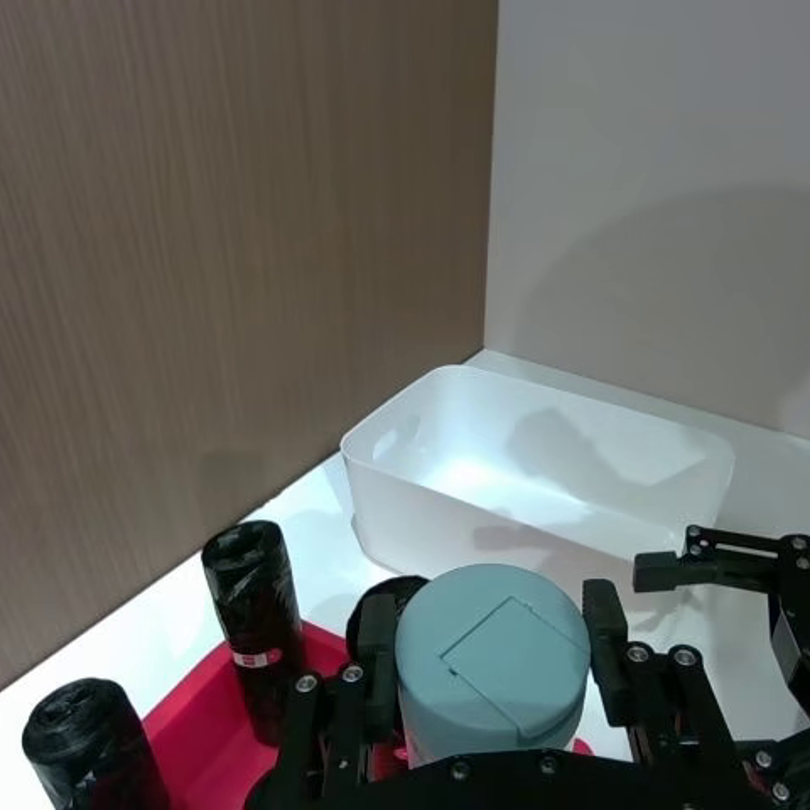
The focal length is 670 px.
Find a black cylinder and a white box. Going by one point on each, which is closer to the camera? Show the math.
Black cylinder: pixel (245, 561), depth ≈ 36.9 cm
White box: pixel (481, 464), depth ≈ 71.5 cm
Comparison: 36.9 < 71.5
Answer: black cylinder
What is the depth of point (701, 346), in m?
0.811
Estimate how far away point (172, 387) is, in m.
0.535
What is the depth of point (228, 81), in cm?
49.7
